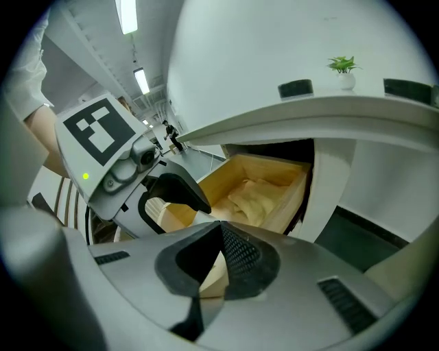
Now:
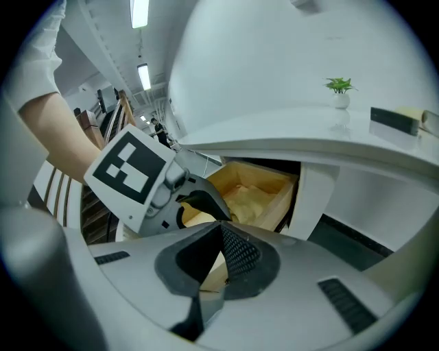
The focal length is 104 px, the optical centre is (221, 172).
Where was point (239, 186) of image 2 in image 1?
[246, 180]
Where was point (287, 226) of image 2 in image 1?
[300, 221]
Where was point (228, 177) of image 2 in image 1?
[233, 172]
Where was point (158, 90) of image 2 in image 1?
[157, 93]
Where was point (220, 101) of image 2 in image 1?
[220, 96]
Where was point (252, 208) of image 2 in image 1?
[261, 203]
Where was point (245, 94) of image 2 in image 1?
[245, 86]
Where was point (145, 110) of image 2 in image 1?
[147, 114]
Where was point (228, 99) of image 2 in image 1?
[227, 93]
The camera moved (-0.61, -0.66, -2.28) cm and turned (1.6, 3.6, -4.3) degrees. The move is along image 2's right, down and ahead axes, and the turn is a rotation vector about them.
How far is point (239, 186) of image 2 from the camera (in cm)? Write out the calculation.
Match in image 1: (246, 180)
Lens distortion: small
With the camera's turn undone = (246, 180) rotated by (-1.6, -3.6, 4.3) degrees = (238, 184)
Shift in y = 184 - 186 = -2 px, too small to triangulate
Depth ≈ 38.4 cm
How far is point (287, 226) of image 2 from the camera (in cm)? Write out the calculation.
Match in image 1: (300, 221)
Lens distortion: too large to triangulate
Depth ≈ 25.4 cm
